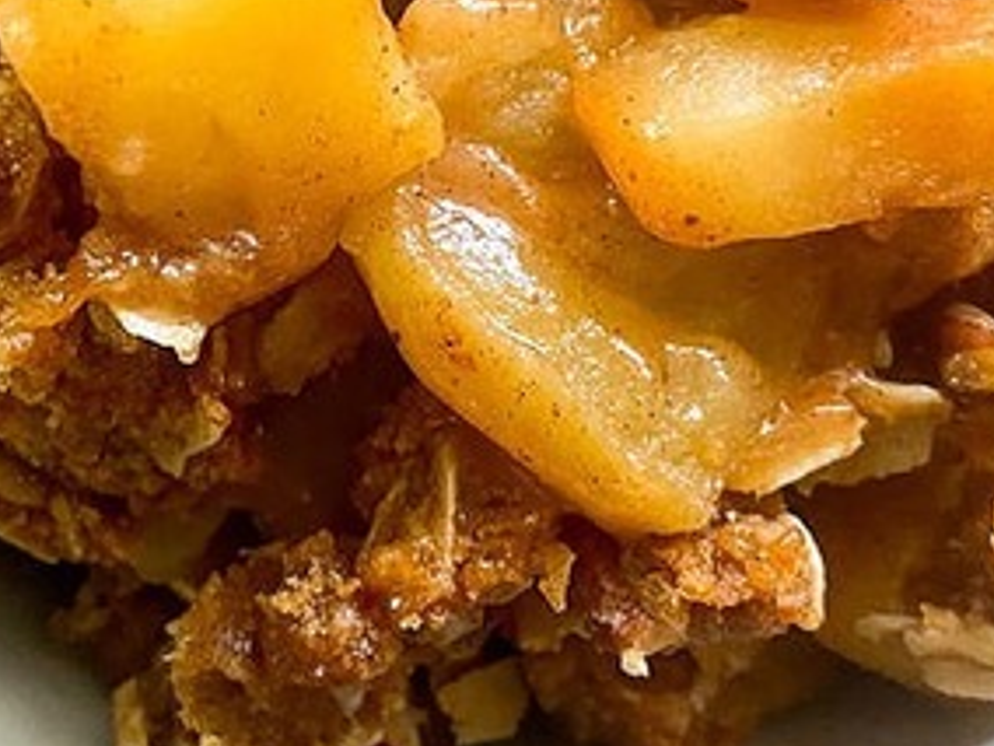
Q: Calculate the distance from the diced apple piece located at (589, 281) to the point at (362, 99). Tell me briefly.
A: Estimated: 20 millimetres.
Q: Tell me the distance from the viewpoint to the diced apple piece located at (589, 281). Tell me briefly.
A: Depth: 273 millimetres.
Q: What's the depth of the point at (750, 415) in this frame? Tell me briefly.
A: Roughly 276 millimetres from the viewpoint.
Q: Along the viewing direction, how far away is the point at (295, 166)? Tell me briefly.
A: Looks like 267 millimetres.
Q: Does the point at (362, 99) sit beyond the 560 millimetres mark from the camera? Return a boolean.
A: false
